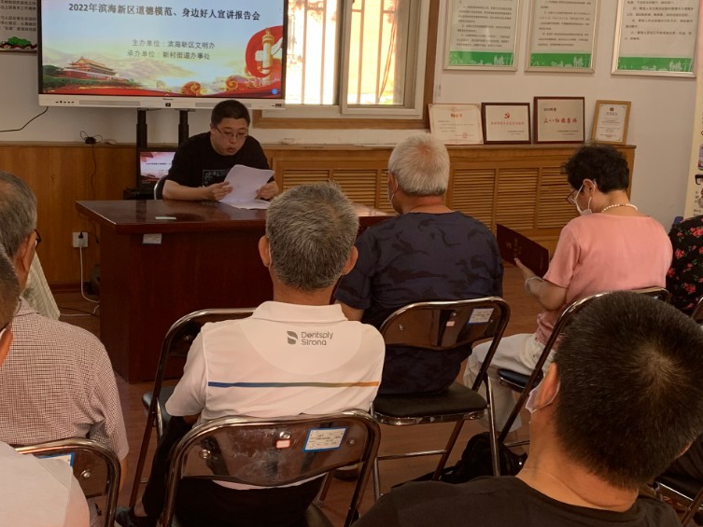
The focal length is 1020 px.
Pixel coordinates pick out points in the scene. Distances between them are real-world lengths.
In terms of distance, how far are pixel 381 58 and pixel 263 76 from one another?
121cm

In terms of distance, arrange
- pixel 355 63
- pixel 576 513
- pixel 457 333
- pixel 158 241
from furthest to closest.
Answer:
1. pixel 355 63
2. pixel 158 241
3. pixel 457 333
4. pixel 576 513

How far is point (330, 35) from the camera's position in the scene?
6.95 m

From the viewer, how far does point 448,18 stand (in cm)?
714

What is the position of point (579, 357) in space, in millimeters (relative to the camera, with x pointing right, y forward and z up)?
(271, 1232, -113)

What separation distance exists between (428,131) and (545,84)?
3.50 feet

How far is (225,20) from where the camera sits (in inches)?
238

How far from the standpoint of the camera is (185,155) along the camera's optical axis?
509 cm

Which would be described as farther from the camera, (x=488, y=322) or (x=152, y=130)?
(x=152, y=130)

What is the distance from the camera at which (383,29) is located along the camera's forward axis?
713 cm

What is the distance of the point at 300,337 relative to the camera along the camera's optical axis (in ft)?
6.84

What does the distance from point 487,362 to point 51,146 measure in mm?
3624

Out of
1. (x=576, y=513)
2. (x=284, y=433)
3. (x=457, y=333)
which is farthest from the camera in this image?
(x=457, y=333)

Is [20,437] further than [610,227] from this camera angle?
No

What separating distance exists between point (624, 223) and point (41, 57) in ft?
11.8

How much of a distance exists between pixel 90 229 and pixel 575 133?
3.68 meters

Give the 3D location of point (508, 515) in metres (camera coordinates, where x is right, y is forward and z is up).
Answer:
(0.18, 1.20, -0.29)

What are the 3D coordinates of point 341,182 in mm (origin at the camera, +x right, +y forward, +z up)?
(-72, 6672, 529)

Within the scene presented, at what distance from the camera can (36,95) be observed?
5.92 metres

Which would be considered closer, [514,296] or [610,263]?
[610,263]

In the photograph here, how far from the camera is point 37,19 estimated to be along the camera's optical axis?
5.59m

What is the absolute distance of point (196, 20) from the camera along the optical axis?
19.5 feet

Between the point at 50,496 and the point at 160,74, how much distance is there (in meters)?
4.99
